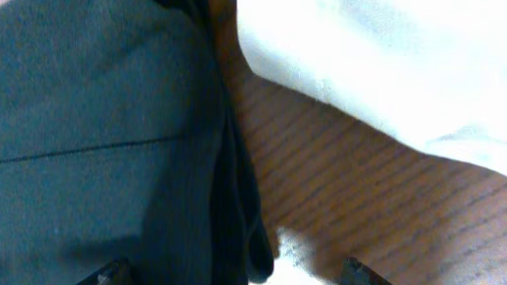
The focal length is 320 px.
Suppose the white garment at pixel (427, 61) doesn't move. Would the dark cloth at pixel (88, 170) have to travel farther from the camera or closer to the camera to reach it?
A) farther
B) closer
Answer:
B
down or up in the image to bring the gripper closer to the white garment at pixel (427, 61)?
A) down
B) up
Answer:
B
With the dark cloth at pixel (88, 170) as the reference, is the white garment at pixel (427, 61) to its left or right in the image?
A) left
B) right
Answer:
B
